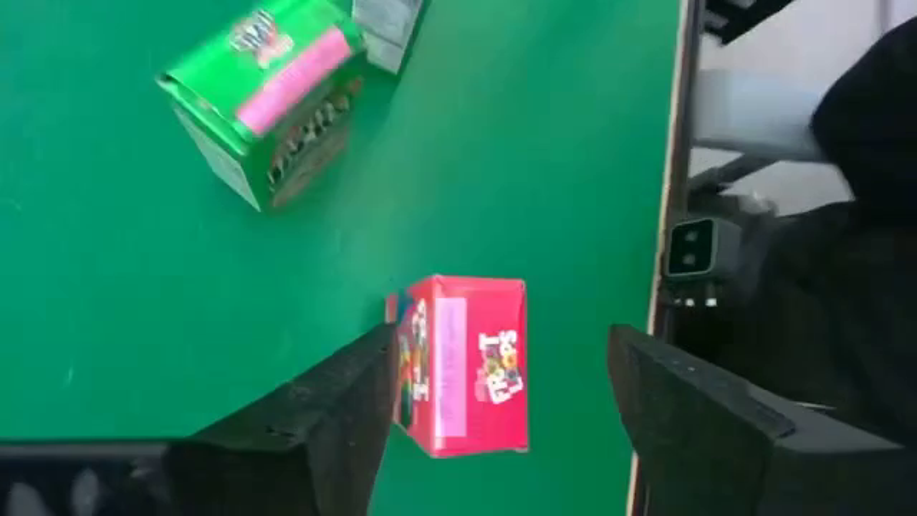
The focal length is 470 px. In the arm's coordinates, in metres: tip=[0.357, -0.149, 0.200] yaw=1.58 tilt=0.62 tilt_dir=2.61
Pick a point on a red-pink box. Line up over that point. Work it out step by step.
Red-pink box: at (456, 314)
Going straight down, the gripper lands at: (372, 343)
Gap right in the picture ≈ 0.015 m
Gap up in the picture ≈ 0.012 m
Picture right, in the arm's axes = (cos(yaw), sin(yaw)) = (cos(1.58), sin(1.58)) = (-0.009, 1.000)
Picture up, in the arm's axes = (-sin(yaw), cos(yaw)) = (-1.000, -0.009)
Move = gap right × picture right + gap up × picture up = 0.015 × (-0.009, 1.000) + 0.012 × (-1.000, -0.009) = (-0.012, 0.015) m
Target = tip + move = (0.357, -0.149) + (-0.012, 0.015) = (0.345, -0.134) m
Distance to move = √((-0.012)² + 0.015²) = 0.019 m
Lined up already (within 0.02 m)? 0.019 < 0.02, so yes
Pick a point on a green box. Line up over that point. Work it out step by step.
Green box: at (262, 88)
Going straight down, the gripper lands at: (372, 343)
Gap right in the picture ≈ -0.063 m
Gap up in the picture ≈ 0.095 m
Picture right, in the arm's axes = (cos(yaw), sin(yaw)) = (cos(1.58), sin(1.58)) = (-0.009, 1.000)
Picture up, in the arm's axes = (-sin(yaw), cos(yaw)) = (-1.000, -0.009)
Move = gap right × picture right + gap up × picture up = -0.063 × (-0.009, 1.000) + 0.095 × (-1.000, -0.009) = (-0.094, -0.064) m
Target = tip + move = (0.357, -0.149) + (-0.094, -0.064) = (0.263, -0.213) m
Distance to move = √((-0.094)² + (-0.064)²) = 0.114 m
Lined up already (within 0.02 m)? 0.114 ≥ 0.02, so no
